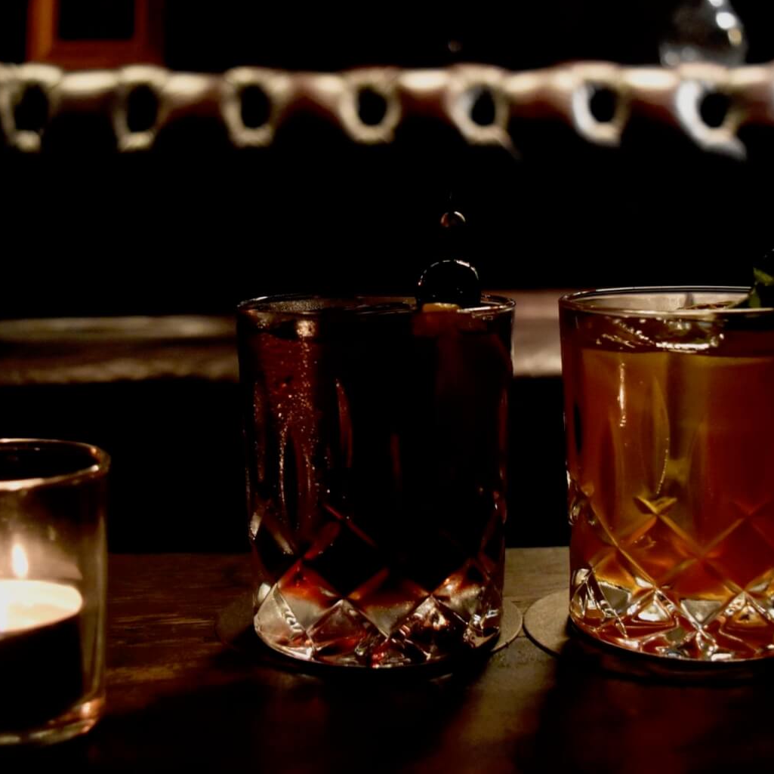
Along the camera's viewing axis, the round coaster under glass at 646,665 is 48.3 cm out.
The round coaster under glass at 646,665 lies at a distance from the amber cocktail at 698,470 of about 5.9 cm.
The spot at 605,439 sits 49.9 cm from the camera.
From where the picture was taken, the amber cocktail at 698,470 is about 48.3 cm away.
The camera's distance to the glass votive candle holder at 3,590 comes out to 44.9 cm.
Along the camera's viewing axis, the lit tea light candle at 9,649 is 43.1 cm out.
